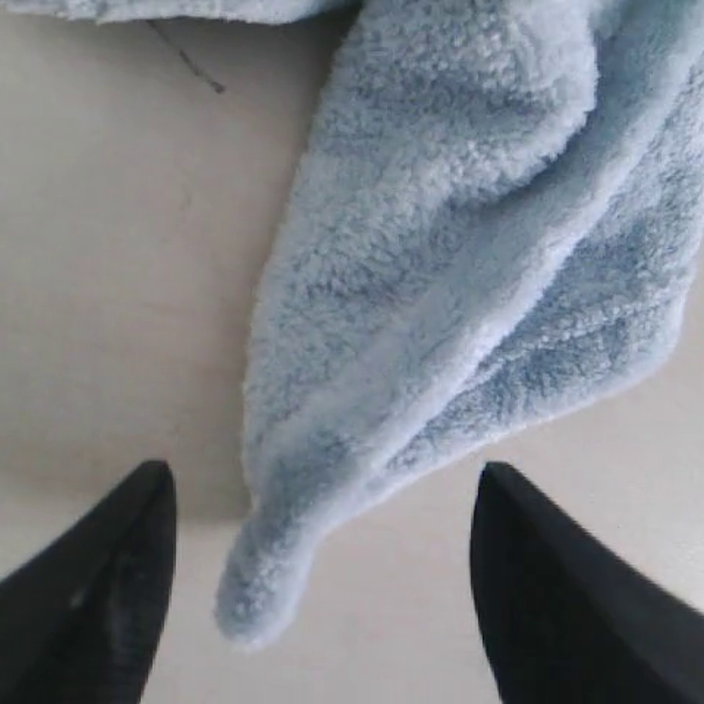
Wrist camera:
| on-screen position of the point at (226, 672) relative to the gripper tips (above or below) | below |
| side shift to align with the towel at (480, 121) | 3.0 centimeters right |
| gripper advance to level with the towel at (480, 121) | 4.6 centimeters |
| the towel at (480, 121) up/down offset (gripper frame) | 5.9 centimeters up |
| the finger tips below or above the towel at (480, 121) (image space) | below |
